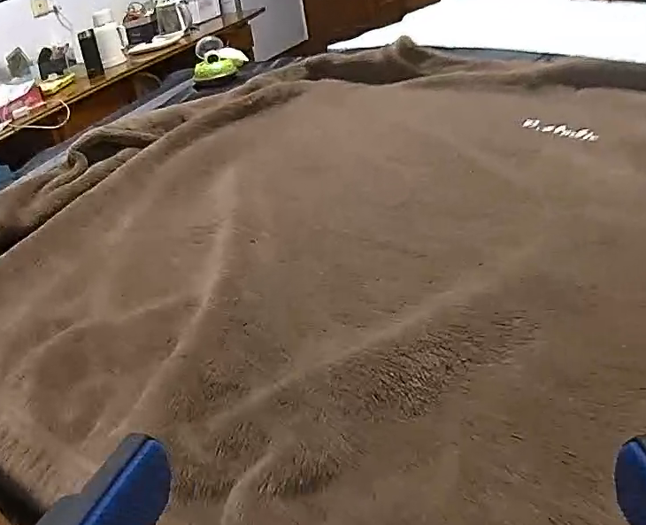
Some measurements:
Q: At what distance from the camera does the surface at (x=158, y=60) appear?
A: 2.029 m.
Q: Which is closer to the camera if you compare the cluttered wooden desk located at (x=103, y=83) and the surface at (x=271, y=413)?
A: The surface at (x=271, y=413).
Q: Let me know whether the surface at (x=87, y=221) is farther from the camera than 0.2 m.
A: Yes.
Q: I'm trying to figure out if the surface at (x=103, y=13) or the surface at (x=295, y=166) is closer to the camera. Which?
A: The surface at (x=295, y=166).
Q: From the camera, how far is the surface at (x=380, y=355)?
A: 0.214 m.
Q: Is the gap between the camera and the surface at (x=99, y=1) smaller than 1 m?
A: No.
Q: Please give distance of the surface at (x=158, y=60) from the cluttered wooden desk located at (x=103, y=83).
A: 0.292 m.
Q: Please compute the straight-line distance between the surface at (x=380, y=355) and the surface at (x=271, y=413).
A: 0.049 m.
